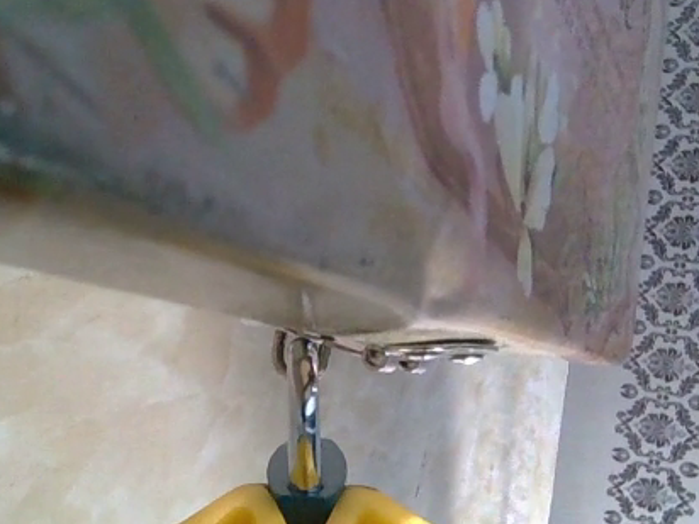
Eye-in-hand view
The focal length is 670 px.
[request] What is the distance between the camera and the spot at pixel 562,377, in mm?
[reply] 574 millimetres.
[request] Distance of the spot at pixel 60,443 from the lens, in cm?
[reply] 12.9 centimetres.
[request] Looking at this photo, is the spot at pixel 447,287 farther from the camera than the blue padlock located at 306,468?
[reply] No.
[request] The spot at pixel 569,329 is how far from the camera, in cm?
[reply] 11.6 centimetres.
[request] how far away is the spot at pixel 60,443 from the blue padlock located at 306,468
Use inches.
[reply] 2.6 inches.
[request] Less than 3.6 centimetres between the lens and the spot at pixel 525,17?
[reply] No.
